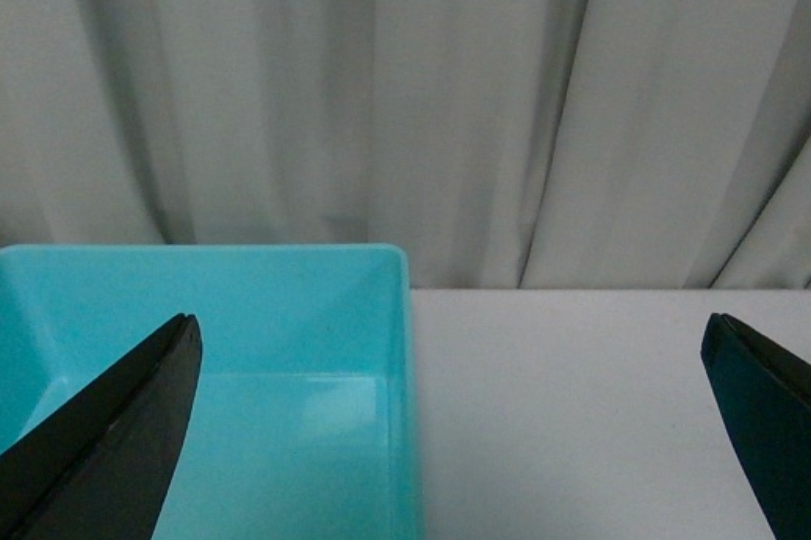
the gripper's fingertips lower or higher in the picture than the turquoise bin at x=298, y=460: Higher.
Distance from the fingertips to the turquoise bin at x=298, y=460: 30.8 cm.
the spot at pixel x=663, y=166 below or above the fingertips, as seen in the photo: Above.
